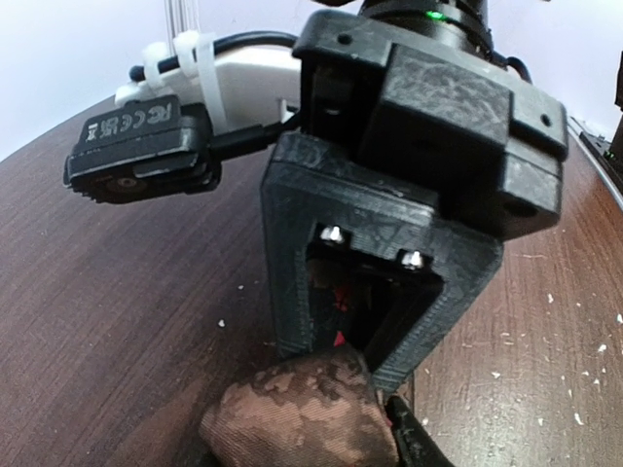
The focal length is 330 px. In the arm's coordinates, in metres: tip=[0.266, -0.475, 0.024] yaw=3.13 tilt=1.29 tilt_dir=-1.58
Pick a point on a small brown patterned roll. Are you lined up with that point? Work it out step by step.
Small brown patterned roll: at (296, 413)
Going straight down, the gripper lands at: (323, 413)
Offset right in the picture ≈ -0.005 m
Offset up in the picture ≈ -0.014 m
Picture right, in the arm's axes = (cos(yaw), sin(yaw)) = (cos(3.13), sin(3.13)) = (-1.000, 0.012)
Picture up, in the arm's axes = (-sin(yaw), cos(yaw)) = (-0.012, -1.000)
Move = offset right × picture right + offset up × picture up = -0.005 × (-1.000, 0.012) + (-0.014) × (-0.012, -1.000) = (0.005, 0.014) m
Goal = tip + move = (0.266, -0.475) + (0.005, 0.014) = (0.271, -0.461) m
Length of the move = √(0.005² + 0.014²) = 0.015 m
Lined up (within 0.02 m)? 0.015 < 0.02, so yes
